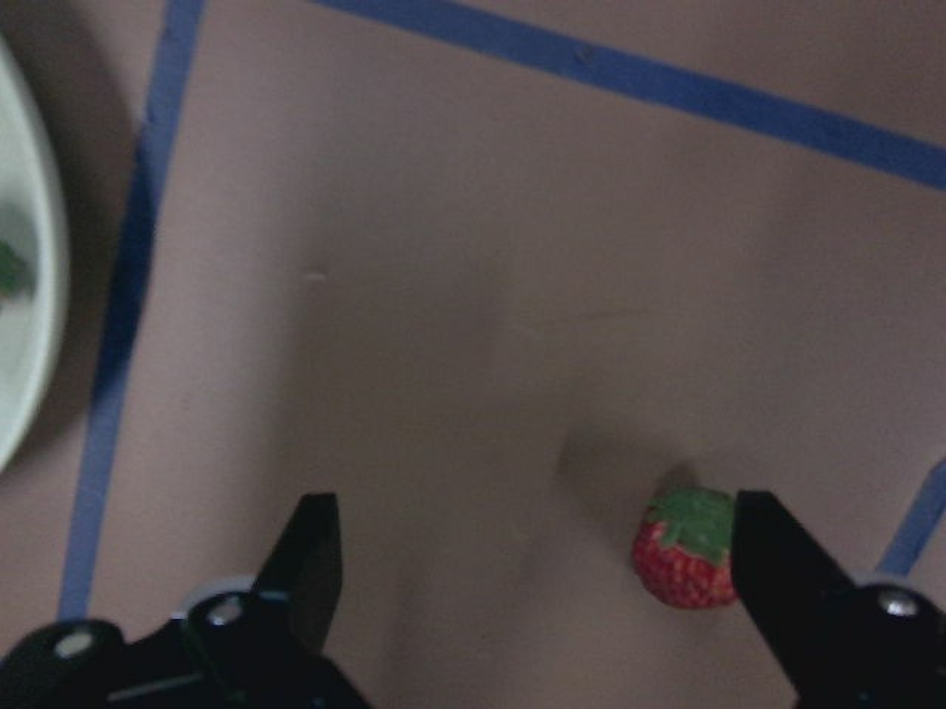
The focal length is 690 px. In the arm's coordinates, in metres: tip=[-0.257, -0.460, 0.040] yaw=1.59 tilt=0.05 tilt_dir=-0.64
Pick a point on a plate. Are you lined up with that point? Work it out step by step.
Plate: pixel (31, 198)
Going straight down, the gripper lands at: (532, 452)
Offset right in the picture ≈ -0.125 m
Offset up in the picture ≈ 0.073 m
Picture right, in the arm's axes = (cos(yaw), sin(yaw)) = (cos(1.59), sin(1.59)) = (-0.019, 1.000)
Picture up, in the arm's axes = (-sin(yaw), cos(yaw)) = (-1.000, -0.019)
Move = offset right × picture right + offset up × picture up = -0.125 × (-0.019, 1.000) + 0.073 × (-1.000, -0.019) = (-0.071, -0.126) m
New position = tip + move = (-0.257, -0.460) + (-0.071, -0.126) = (-0.328, -0.586) m
Length of the move = √((-0.071)² + (-0.126)²) = 0.145 m
Lined up (within 0.02 m)? 0.145 ≥ 0.02, so no
